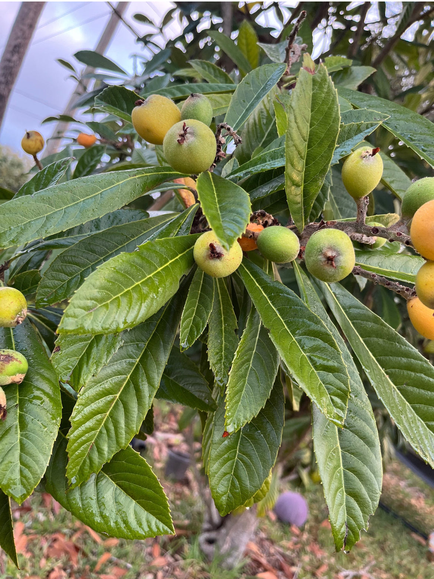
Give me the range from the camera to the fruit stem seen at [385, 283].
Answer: The depth is 35.0 centimetres.
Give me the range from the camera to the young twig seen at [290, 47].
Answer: The depth is 48.8 centimetres.
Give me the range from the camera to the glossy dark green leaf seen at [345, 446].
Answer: The depth is 37.7 centimetres.
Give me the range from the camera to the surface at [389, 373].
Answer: The depth is 38.4 centimetres.
